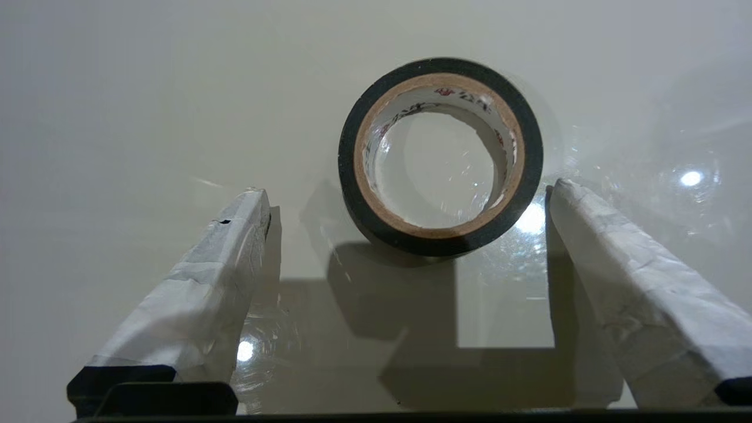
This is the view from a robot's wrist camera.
<question>What's the grasp width for the black tape roll at [435, 247] (millimeters)? Roughly is fine. Spell it out.</question>
<answer>sixty-eight millimetres</answer>
<question>From where this photo was taken, how far away is the black tape roll at [435, 247] (millimeters)? Roughly is fine. Spell it out.</question>
<answer>one hundred twenty-five millimetres</answer>
